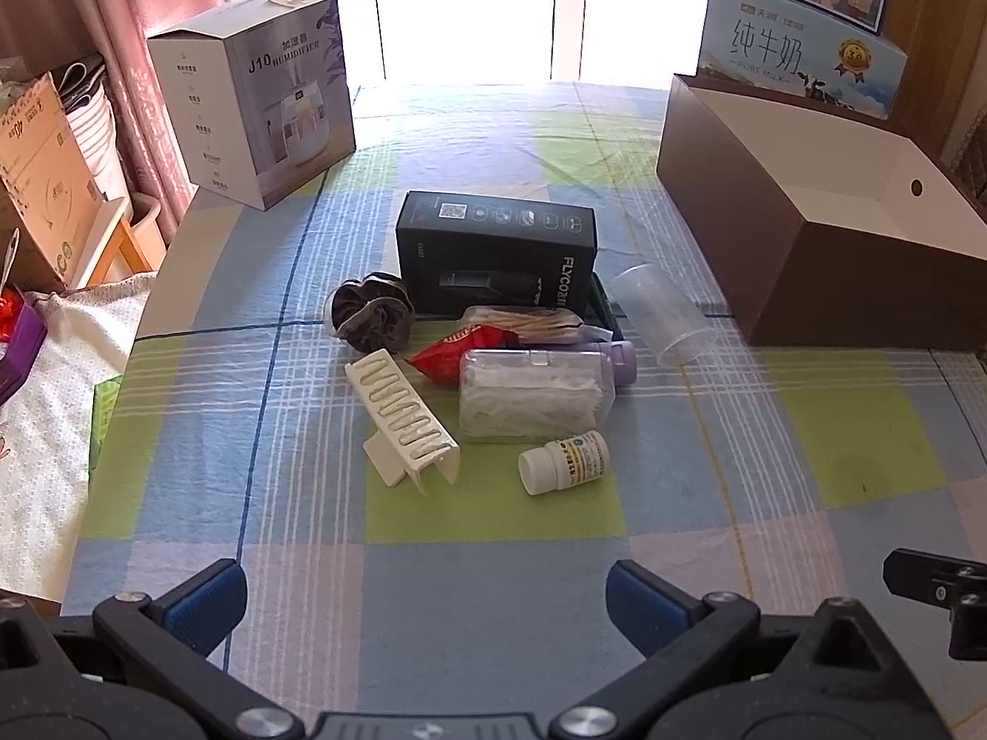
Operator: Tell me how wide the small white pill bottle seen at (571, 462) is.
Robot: 2.6 centimetres
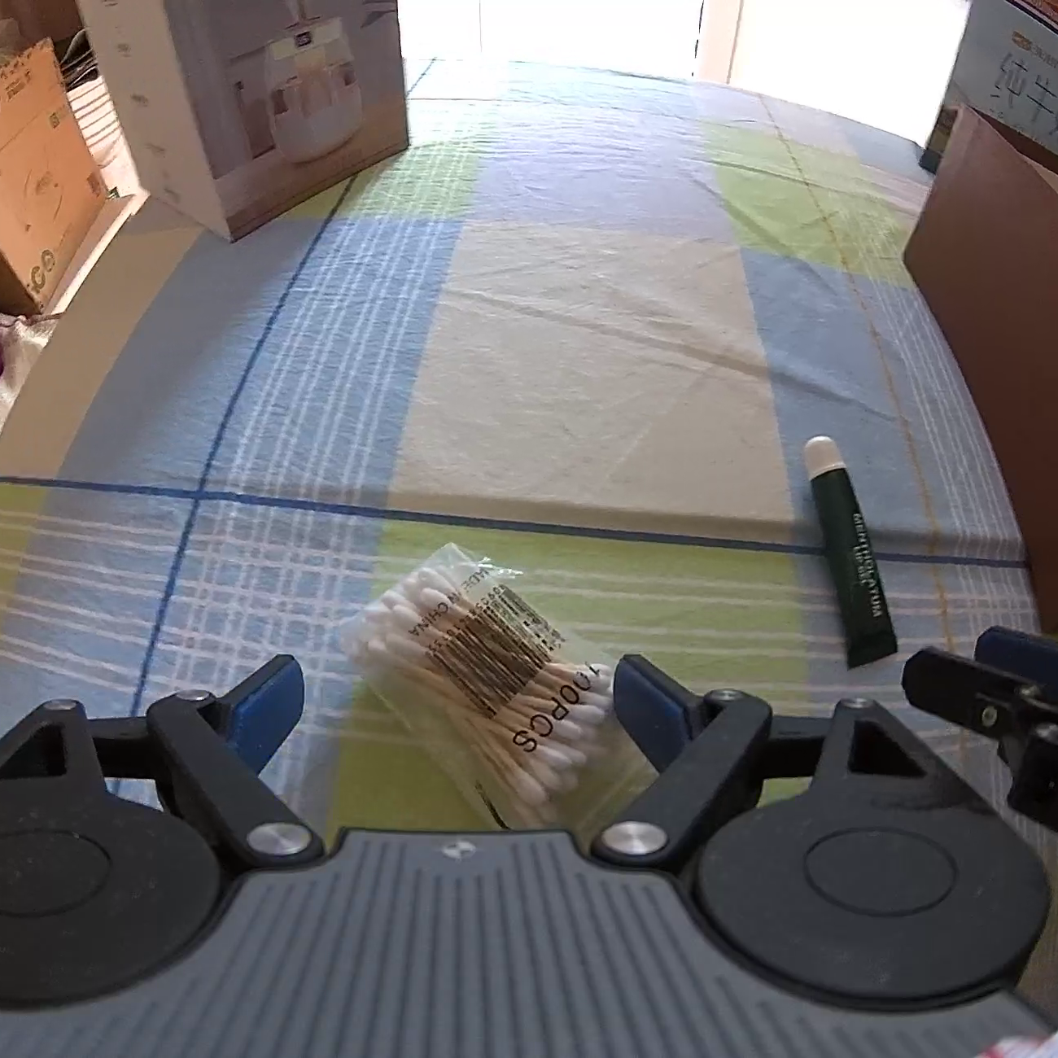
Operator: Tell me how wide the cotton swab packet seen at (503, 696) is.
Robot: 4.5 centimetres
